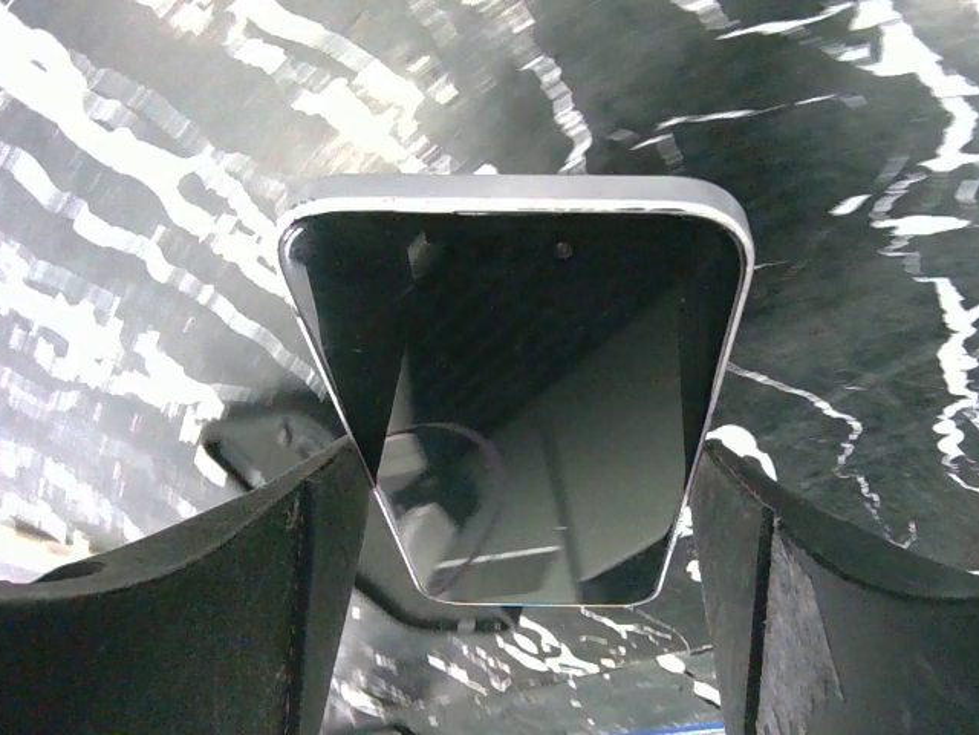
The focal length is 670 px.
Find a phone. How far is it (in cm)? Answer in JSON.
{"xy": [522, 302], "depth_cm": 10.5}
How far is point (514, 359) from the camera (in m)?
0.12
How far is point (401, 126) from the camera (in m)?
0.16
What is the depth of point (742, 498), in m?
0.11
